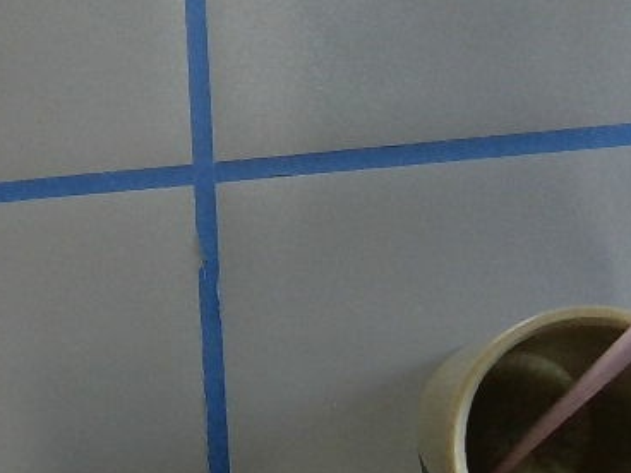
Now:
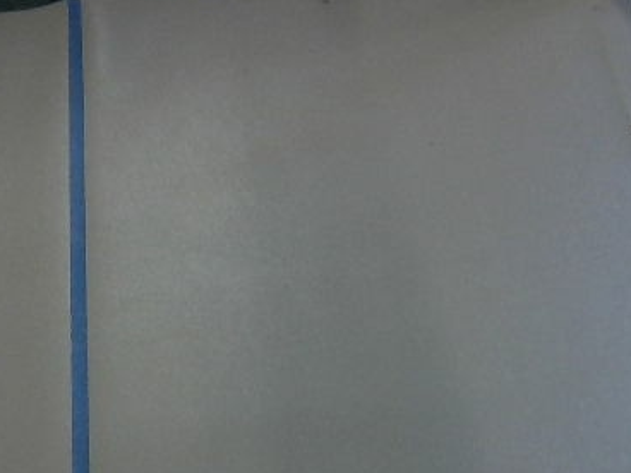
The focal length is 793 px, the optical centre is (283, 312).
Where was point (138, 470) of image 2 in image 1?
[263, 57]
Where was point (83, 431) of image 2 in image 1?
[198, 10]
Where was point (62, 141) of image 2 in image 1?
out of view
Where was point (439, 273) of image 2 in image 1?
out of view
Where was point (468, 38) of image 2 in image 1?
out of view
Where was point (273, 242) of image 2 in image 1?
out of view
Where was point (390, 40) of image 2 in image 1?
out of view
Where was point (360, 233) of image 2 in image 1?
out of view
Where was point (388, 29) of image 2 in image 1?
out of view
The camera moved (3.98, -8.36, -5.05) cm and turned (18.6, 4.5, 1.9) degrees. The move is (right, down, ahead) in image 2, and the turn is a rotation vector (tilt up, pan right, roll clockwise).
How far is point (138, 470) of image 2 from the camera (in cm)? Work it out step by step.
Match in image 1: (263, 57)
Lens distortion: small
Corrected for the turn = (263, 57) rotated by (-18.6, -4.5, -1.9) degrees = (198, 324)
Disparity in y = 324 - 470 = -146 px
Pixels from centre = 324 - 312 = 12 px
Depth = (focal length * move down - pixels from centre * move ahead) / disparity = (793 * (-8.36) - 12 * (-5.05)) / (-146) = (-6629.48 - (-60.6)) / (-146) = -6568.88 / (-146) = 45.0 cm
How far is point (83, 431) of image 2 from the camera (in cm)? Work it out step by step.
Match in image 1: (198, 10)
Lens distortion: small
Corrected for the turn = (198, 10) rotated by (-18.6, -4.5, -1.9) degrees = (136, 283)
Disparity in y = 283 - 431 = -148 px
Pixels from centre = 283 - 312 = -29 px
Depth = (focal length * move down - pixels from centre * move ahead) / disparity = (793 * (-8.36) - (-29) * (-5.05)) / (-148) = (-6629.48 - 146.45) / (-148) = -6775.93 / (-148) = 45.8 cm
